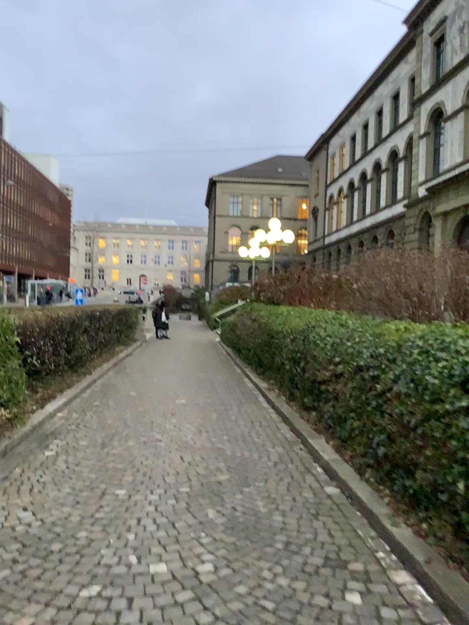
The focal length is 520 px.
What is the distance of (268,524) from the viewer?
336 centimetres

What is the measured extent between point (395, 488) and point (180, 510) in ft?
4.89

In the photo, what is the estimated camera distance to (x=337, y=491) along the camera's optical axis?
4004 mm

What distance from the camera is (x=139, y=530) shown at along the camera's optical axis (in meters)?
3.25

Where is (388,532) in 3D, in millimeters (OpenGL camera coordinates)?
(950, -1391, -3174)

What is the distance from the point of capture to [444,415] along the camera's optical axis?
3.27 metres

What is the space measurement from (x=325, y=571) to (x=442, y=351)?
1.78m

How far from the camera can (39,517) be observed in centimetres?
345

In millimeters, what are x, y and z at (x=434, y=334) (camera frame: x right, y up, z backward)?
(1639, -235, -4211)

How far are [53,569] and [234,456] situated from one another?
223cm

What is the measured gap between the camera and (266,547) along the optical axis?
10.0 ft

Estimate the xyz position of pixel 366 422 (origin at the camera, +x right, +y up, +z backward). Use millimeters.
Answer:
(1122, -986, -4367)

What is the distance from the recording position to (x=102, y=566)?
2.81 meters

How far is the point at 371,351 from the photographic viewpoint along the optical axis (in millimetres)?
4641

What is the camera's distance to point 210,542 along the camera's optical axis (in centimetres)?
310
